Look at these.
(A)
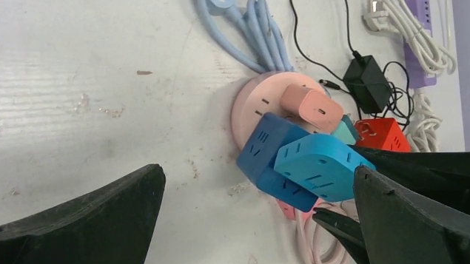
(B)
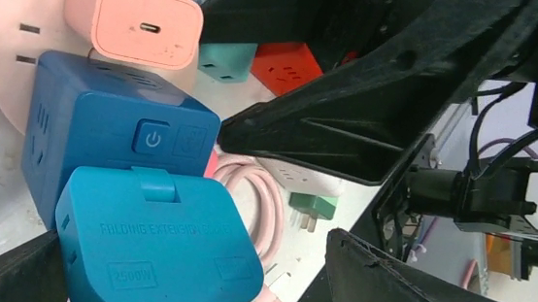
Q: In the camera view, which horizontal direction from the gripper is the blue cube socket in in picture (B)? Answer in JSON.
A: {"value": "left"}
